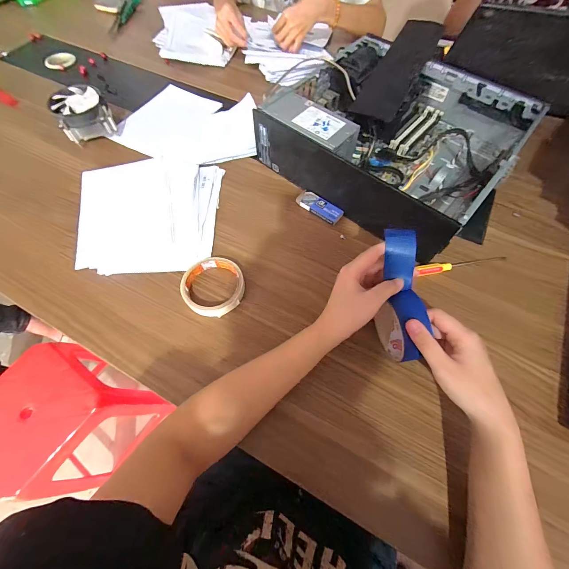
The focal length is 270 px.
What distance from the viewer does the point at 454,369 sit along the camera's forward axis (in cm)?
26.6

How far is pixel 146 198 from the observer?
462 mm

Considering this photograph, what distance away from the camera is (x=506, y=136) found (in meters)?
0.525

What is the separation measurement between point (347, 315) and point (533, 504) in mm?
226

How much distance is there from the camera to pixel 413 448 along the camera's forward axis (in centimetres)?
31.6

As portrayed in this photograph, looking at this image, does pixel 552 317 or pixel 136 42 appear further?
pixel 136 42

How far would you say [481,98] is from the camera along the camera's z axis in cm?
49.6

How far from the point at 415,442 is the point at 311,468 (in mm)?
127

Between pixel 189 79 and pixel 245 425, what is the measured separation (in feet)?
2.548

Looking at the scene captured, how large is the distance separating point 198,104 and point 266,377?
617 millimetres

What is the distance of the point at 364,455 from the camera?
31.6 centimetres

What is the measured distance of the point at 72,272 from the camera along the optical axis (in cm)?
41.5

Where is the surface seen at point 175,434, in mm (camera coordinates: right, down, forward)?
(-104, 143, 255)

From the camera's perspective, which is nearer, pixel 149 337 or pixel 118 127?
pixel 149 337

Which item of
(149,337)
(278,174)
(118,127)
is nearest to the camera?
(149,337)

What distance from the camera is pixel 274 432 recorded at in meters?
0.326

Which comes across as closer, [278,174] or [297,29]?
[278,174]

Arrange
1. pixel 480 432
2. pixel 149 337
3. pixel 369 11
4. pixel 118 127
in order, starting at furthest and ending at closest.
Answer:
pixel 369 11
pixel 118 127
pixel 149 337
pixel 480 432

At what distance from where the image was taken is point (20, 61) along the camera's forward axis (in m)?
0.715

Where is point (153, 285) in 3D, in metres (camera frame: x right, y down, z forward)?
(-0.201, 0.001, 0.413)

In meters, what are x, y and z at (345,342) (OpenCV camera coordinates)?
(0.085, 0.080, 0.373)

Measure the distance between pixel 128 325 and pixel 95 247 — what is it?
0.148 meters

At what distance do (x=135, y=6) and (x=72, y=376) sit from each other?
105.4 cm
